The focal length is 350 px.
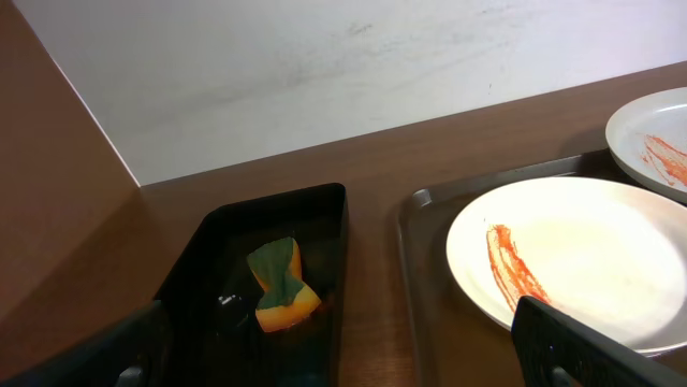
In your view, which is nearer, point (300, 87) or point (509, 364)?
point (509, 364)

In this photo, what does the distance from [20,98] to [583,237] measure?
0.772 metres

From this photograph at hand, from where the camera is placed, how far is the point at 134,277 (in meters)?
0.449

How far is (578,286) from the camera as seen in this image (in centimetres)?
26.4

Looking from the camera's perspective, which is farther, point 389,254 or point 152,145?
point 152,145

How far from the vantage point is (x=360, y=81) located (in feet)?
1.890

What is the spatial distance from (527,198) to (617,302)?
122 mm

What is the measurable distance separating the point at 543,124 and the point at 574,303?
310 mm

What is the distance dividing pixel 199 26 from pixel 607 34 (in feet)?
2.038

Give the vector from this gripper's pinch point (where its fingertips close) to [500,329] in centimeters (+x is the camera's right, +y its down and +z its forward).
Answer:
(11.6, 6.6, 15.9)

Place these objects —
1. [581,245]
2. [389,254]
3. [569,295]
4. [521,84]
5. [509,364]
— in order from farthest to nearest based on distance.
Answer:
[521,84], [389,254], [581,245], [569,295], [509,364]

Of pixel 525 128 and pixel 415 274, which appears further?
pixel 525 128

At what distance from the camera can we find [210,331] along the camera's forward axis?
0.331 meters

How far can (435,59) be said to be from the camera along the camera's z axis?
1.801 feet

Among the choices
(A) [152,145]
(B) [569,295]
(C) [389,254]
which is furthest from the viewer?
(A) [152,145]

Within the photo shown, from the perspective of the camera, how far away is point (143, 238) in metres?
0.533

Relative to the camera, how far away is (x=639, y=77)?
517 mm

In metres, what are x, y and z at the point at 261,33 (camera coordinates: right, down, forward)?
(-0.131, -0.252, 0.545)

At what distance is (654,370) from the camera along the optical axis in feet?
0.190

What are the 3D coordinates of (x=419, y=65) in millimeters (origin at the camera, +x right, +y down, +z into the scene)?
(119, -206, 555)

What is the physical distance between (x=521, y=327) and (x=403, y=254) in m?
0.255

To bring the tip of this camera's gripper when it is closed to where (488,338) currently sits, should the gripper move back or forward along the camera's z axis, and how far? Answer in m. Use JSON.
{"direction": "forward", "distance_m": 0.157}

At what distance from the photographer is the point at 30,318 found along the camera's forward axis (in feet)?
1.440

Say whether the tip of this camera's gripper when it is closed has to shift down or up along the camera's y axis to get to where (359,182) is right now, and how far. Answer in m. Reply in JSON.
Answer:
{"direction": "up", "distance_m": 0.051}

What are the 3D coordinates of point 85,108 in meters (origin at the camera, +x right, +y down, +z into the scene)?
(-0.479, -0.159, 0.636)

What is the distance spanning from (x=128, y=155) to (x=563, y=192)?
0.734m

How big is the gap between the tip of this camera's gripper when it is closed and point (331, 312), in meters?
0.228
